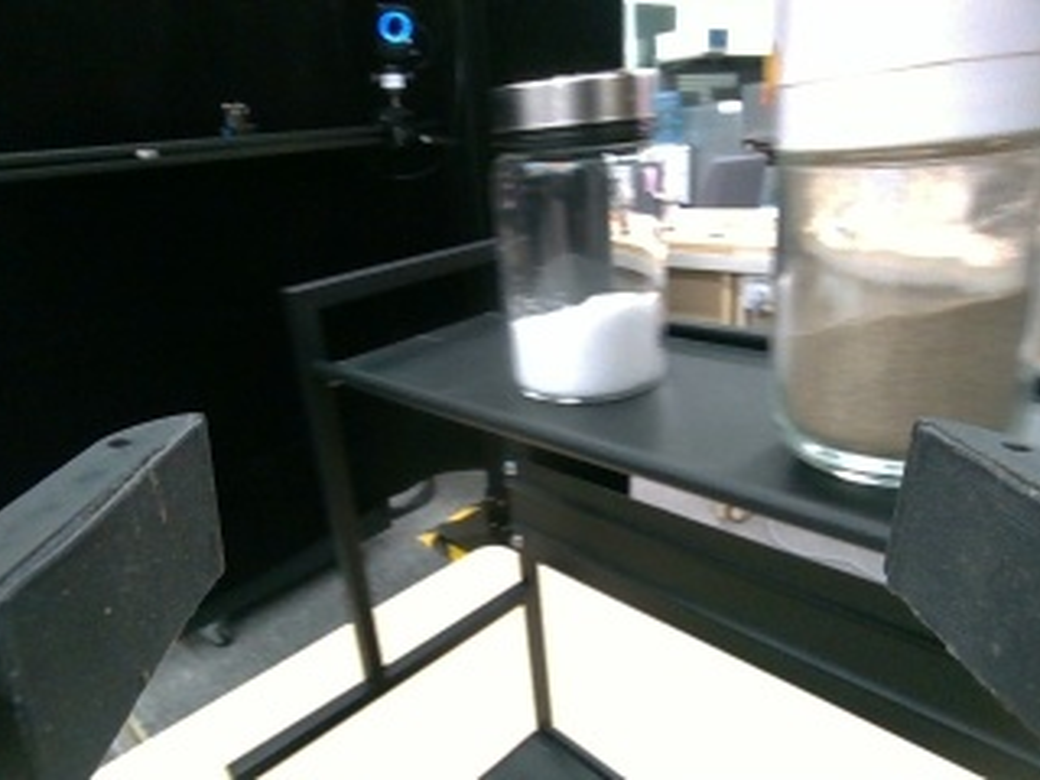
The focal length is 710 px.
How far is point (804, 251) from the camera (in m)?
0.168
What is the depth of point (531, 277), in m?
0.235
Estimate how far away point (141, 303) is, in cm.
121.3
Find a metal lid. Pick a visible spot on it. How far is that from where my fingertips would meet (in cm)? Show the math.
Where the fingertips would meet: pixel (542, 431), depth ≈ 11.2 cm
Metal lid: pixel (573, 102), depth ≈ 22.1 cm
Ahead = object depth - fingertip depth = 22.1 - 11.2 = 10.9 cm
Right of the fingertips ≈ 1.8 cm
Down from the fingertips ≈ -9.7 cm
Distance = √(ahead² + right² + down²) = √(10.9² + 1.8² + (-9.7)²) = 14.7 cm
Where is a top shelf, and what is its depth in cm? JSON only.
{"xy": [706, 424], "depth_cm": 20.9}
